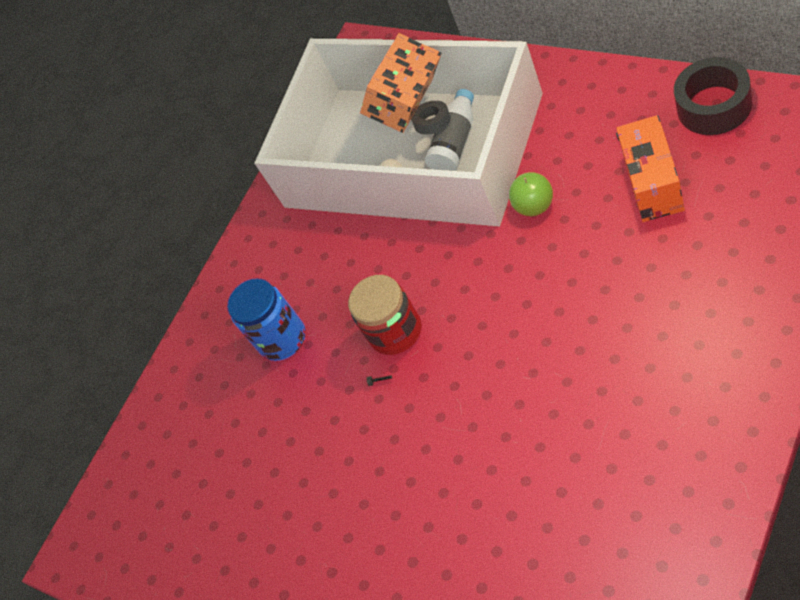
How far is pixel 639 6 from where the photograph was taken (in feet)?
7.076

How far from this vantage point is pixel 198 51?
320.8 centimetres

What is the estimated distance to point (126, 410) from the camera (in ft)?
5.739

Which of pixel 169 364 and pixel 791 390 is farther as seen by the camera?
pixel 169 364

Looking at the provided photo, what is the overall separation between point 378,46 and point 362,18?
50.70 inches

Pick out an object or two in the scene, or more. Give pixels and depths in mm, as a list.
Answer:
- bottle [452,134]: 1764 mm
- box [651,168]: 1583 mm

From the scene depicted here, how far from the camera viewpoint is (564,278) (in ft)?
5.320

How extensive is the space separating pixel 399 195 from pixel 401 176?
0.055m

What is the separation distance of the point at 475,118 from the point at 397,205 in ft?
0.697

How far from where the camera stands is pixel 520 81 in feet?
5.636

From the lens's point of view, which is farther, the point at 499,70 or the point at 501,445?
the point at 499,70

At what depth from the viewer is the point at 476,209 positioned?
1.685 metres

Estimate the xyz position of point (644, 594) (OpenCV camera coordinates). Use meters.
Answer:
(0.294, 0.354, 1.354)

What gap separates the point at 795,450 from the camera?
1401mm

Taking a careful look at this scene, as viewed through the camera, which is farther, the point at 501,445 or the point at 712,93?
the point at 712,93

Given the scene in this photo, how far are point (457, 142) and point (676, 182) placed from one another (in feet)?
1.203

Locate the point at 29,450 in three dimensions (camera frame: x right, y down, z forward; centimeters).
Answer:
(-87.0, 35.4, 264.6)

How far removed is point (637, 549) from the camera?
1384 mm
